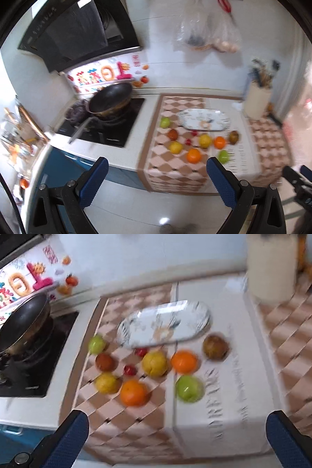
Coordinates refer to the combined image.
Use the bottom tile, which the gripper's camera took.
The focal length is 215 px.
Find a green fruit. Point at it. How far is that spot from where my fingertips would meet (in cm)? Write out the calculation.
Where the fingertips would meet: at (178, 409), depth ~ 12.9 cm
Green fruit: at (188, 388), depth ~ 46.6 cm
Ahead = object depth - fingertip depth = 46.6 - 12.9 = 33.7 cm
Right of the fingertips ~ 2.5 cm
Down from the fingertips ~ 4.7 cm
Distance = sqrt(ahead**2 + right**2 + down**2) = sqrt(33.7**2 + 2.5**2 + 4.7**2) = 34.1 cm
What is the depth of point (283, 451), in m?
0.088
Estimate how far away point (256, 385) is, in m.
0.472
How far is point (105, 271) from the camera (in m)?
0.788
